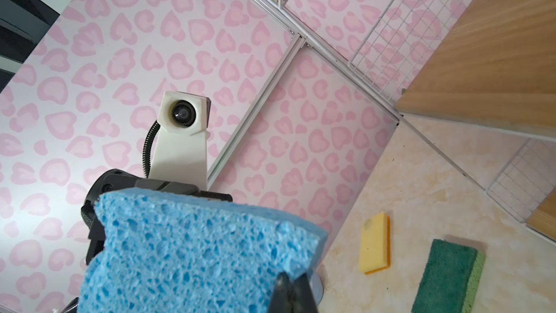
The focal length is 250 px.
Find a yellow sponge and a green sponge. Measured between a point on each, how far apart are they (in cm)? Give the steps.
Yellow sponge: at (374, 256), depth ≈ 51.1 cm
Green sponge: at (447, 290), depth ≈ 34.8 cm
Difference in the image plane ≈ 5.4 cm
Depth difference = 51.1 - 34.8 = 16.3 cm
Straight-line distance = sqrt(difference in the image plane^2 + depth difference^2) = sqrt(5.4^2 + 16.3^2) = 17.2 cm
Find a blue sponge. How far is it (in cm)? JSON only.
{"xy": [186, 268], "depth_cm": 10.4}
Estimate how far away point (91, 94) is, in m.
0.67
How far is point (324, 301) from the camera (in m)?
0.60
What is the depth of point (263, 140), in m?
0.76
